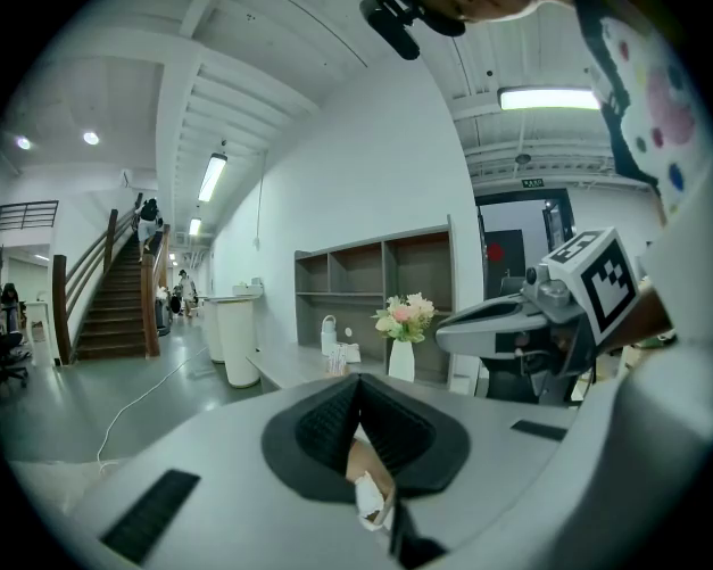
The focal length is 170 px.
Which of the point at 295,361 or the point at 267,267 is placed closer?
the point at 295,361

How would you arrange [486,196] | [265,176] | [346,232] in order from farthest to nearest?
[486,196]
[265,176]
[346,232]

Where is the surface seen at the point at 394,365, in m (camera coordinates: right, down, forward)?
(0.106, 0.229, 0.451)

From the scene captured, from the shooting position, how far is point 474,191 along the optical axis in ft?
8.040

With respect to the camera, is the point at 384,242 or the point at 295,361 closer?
the point at 384,242

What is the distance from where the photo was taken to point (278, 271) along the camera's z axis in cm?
142.5

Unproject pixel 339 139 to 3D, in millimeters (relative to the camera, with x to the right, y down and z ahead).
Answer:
(-116, -1002, 966)

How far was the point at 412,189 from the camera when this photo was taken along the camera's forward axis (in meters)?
0.699

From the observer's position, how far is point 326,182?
1.036m

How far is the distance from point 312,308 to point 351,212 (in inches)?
25.95

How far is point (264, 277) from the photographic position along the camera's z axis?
1606 mm

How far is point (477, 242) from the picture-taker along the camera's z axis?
1.830 feet

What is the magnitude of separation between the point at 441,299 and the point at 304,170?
1.372 meters

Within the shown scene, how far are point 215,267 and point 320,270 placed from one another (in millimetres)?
3977

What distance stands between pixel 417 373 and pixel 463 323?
0.618 m

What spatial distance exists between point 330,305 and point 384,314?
631 millimetres

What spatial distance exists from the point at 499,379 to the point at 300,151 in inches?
82.15

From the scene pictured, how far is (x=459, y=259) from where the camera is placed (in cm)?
59.8

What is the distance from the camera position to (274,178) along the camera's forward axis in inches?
60.27

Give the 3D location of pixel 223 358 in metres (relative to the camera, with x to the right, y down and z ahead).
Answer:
(-1.499, 0.833, 1.549)

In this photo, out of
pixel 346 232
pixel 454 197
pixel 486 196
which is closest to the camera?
pixel 454 197

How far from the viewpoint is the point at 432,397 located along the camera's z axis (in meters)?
0.071
